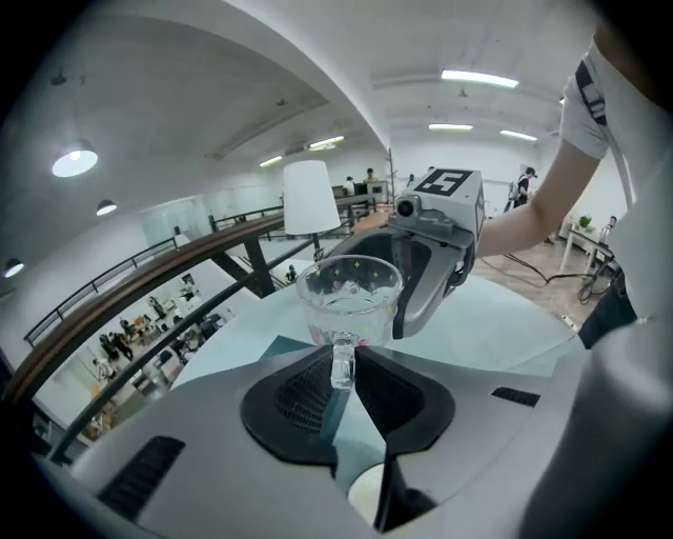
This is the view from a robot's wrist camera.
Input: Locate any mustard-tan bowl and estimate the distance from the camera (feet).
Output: I can't tell, because I don't see any mustard-tan bowl.
Input: Locate a white lampshade with one point.
Output: (x=310, y=198)
Input: depth from camera for the spot at (x=210, y=224)
Output: In this image, the depth of the spot at (x=210, y=224) is roughly 15.6 ft.
Input: Tell me how far into the scene the spot at (x=220, y=248) sits, measured from the camera.
Output: Relative to the camera, the spot at (x=220, y=248) sits at a depth of 1.7 ft.
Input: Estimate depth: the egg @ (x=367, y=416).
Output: The camera can't see the egg from here.
